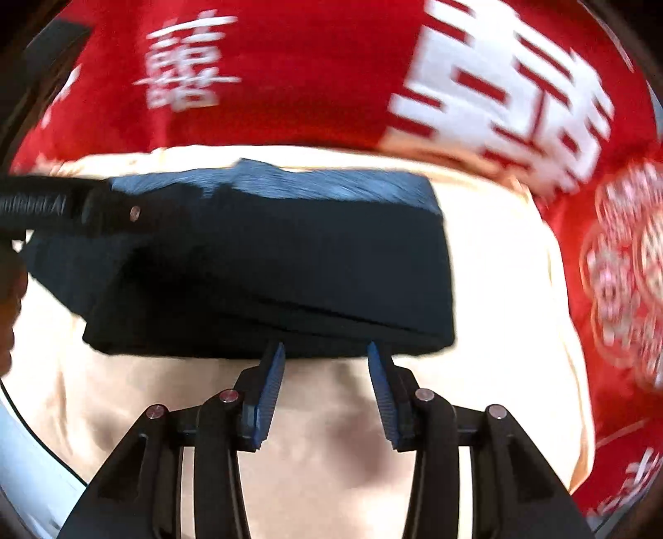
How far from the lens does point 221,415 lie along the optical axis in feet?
0.23

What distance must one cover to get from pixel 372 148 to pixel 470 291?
0.673 feet

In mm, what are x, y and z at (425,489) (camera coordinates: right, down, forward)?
(23, 49, 42)

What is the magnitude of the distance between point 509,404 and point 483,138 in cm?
30.6

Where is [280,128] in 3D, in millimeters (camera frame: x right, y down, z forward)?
(-57, -190, 274)

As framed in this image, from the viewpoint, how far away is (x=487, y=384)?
0.20 meters

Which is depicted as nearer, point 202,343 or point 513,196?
point 202,343

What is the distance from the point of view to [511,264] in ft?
0.87

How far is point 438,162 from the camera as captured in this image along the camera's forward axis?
0.29 meters

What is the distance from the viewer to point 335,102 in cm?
23.4

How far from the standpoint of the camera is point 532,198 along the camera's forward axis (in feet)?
0.96

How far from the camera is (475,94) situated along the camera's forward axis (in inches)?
7.42

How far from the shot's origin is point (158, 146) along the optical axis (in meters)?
0.29

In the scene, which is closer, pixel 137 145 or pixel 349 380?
pixel 349 380

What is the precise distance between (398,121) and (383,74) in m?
0.06

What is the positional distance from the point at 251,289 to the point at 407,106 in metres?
0.25
